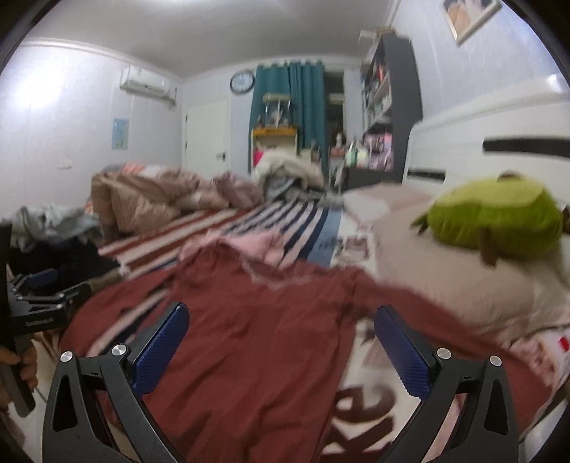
What's the z-distance of the surface at (224, 393) from the camera?
(A) 0.20 m
(B) 0.31 m
(C) 0.50 m
(D) 0.12 m
A

What's the z-distance of the surface at (383, 113) from the camera?
(A) 1.09 m
(B) 1.53 m
B

What's the z-distance of the surface at (139, 118) from the camera?
(A) 1.19 m
(B) 2.31 m
B

What's the z-distance of the surface at (114, 201) from the camera?
(A) 0.14 m
(B) 1.38 m
(C) 0.31 m
(D) 0.65 m
D

What's the z-distance of the surface at (268, 77) from the camera?
(A) 2.68 m
(B) 1.42 m
(C) 5.08 m
(D) 0.75 m
A

What's the z-distance of the surface at (187, 161) from the camera?
(A) 3.47 m
(B) 1.61 m
A

Can you measure the surface at (114, 201) to the surface at (322, 214)?
(A) 1.94 m
(B) 0.99 m
B

What's the z-distance of the surface at (322, 214) from the camera?
(A) 0.55 m
(B) 1.15 m
B

